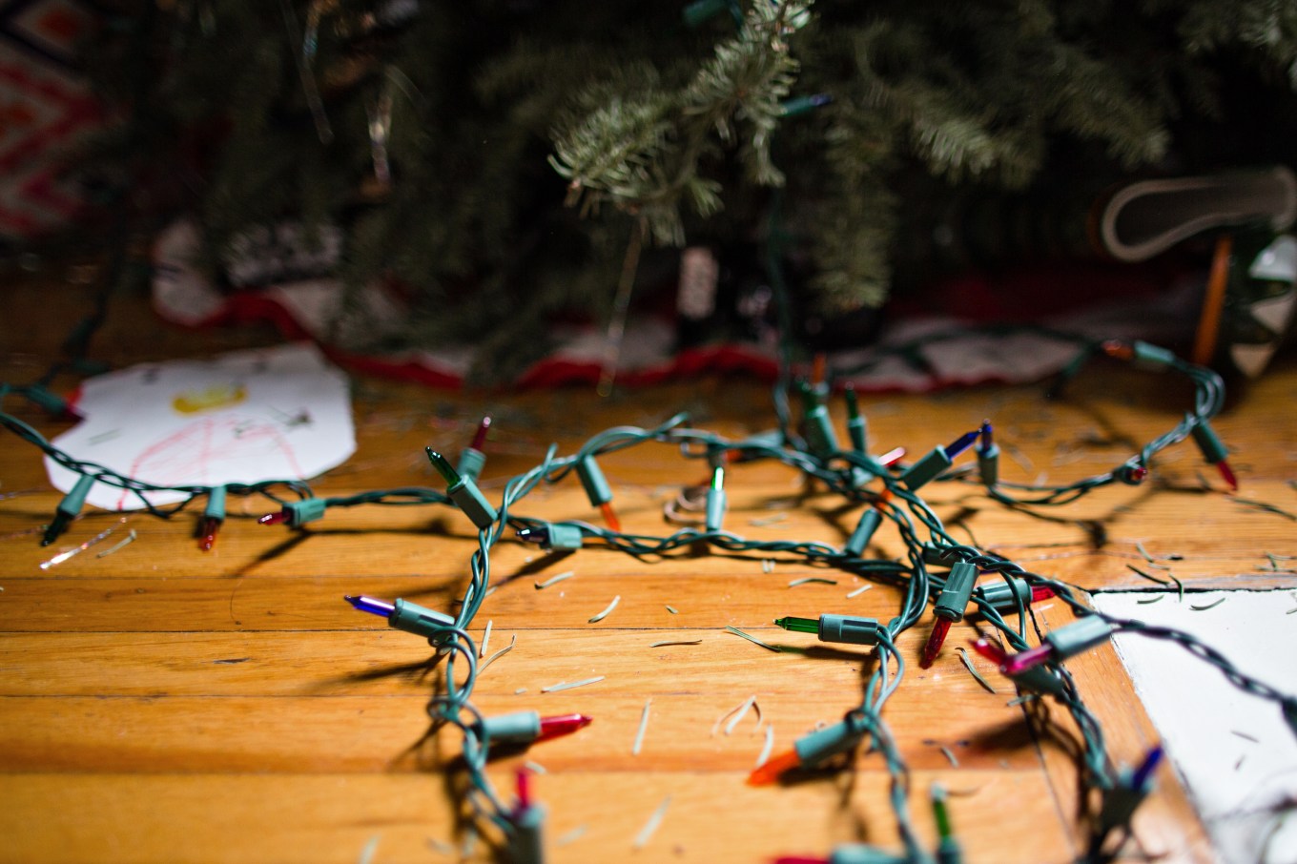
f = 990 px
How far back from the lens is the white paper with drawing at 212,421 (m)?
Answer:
The white paper with drawing at 212,421 is at a depth of 0.568 m.
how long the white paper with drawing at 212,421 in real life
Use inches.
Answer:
The overall length of the white paper with drawing at 212,421 works out to 6.7 in.
